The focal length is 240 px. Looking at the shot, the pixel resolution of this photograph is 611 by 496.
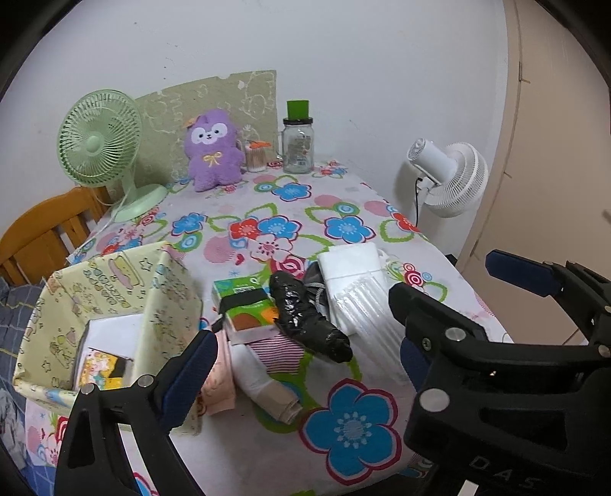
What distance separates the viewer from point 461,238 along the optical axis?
3.922ft

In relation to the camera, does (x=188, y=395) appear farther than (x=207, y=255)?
No

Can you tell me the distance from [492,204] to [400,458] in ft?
4.106

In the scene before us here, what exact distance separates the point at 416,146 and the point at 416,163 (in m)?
0.059

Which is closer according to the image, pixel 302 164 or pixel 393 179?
pixel 302 164

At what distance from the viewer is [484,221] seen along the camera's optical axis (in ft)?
3.218

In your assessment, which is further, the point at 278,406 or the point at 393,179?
the point at 393,179

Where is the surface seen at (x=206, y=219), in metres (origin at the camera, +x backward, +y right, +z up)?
(-0.399, -0.186, 0.087)

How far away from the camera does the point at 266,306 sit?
0.745 ft

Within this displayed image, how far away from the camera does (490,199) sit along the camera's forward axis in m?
0.900

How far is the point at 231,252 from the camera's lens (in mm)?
326

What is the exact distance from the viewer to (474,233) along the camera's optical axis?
1.067m

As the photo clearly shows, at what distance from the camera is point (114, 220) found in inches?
16.71

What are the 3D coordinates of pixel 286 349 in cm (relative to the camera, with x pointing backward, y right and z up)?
(-21.8, -2.0, -8.0)

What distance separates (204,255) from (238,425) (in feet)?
0.797

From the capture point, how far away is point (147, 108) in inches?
16.06

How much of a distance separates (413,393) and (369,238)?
0.236 metres
